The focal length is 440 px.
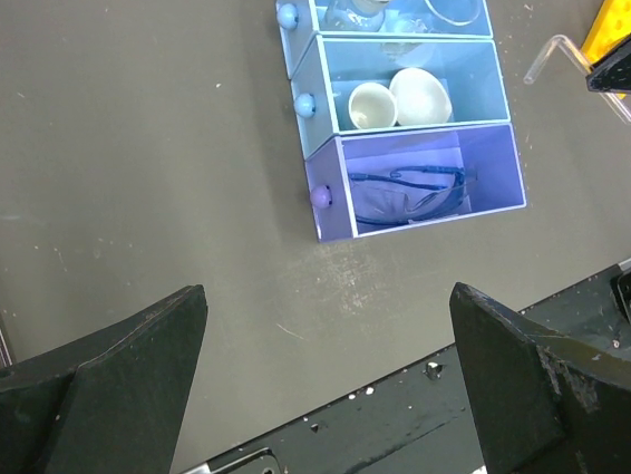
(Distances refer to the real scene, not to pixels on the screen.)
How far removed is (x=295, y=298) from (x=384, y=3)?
24.3 cm

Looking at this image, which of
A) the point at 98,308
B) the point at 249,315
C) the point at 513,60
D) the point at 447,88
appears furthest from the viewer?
the point at 513,60

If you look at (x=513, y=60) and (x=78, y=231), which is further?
(x=513, y=60)

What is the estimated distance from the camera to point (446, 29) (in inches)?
15.19

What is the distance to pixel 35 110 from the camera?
322mm

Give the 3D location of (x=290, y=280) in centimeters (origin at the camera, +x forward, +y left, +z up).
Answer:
(37.0, 2.1, -3.7)

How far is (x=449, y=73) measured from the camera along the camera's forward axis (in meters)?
0.415

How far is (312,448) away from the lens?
14.10 inches

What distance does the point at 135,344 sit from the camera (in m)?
0.097

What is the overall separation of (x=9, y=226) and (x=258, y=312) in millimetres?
190

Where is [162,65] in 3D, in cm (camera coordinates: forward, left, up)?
(35.5, 12.4, 13.9)

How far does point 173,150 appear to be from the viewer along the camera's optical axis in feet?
1.150

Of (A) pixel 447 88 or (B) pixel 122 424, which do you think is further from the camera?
(A) pixel 447 88

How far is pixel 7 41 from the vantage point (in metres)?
0.321

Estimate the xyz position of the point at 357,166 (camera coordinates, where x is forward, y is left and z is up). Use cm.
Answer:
(39.5, -3.8, 6.4)

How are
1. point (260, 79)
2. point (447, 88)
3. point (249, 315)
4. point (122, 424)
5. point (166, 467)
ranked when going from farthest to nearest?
1. point (447, 88)
2. point (260, 79)
3. point (249, 315)
4. point (166, 467)
5. point (122, 424)

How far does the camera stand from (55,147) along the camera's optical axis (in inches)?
12.75

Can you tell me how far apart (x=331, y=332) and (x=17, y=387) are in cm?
32.3

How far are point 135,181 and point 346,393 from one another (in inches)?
9.70

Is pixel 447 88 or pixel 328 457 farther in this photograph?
pixel 447 88

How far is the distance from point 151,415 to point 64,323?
0.826ft

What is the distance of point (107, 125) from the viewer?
1.106 ft

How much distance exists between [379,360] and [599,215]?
0.319m
